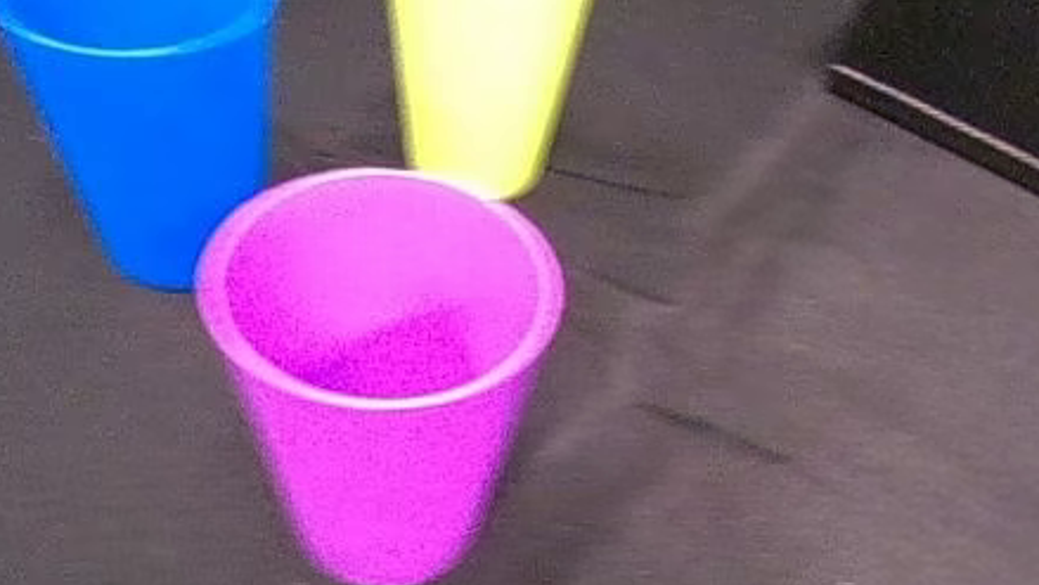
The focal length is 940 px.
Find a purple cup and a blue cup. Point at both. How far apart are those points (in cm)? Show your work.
Purple cup: pixel (379, 306), depth: about 21.5 cm
Blue cup: pixel (133, 27), depth: about 25.4 cm
Difference across the image: about 11.2 cm
Depth difference = 25.4 - 21.5 = 3.9 cm
Straight-line distance = sqrt(difference across the image^2 + depth difference^2) = sqrt(11.2^2 + 3.9^2) = 11.9 cm
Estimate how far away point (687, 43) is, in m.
0.410
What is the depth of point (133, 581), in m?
0.215
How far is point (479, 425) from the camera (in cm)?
17.0
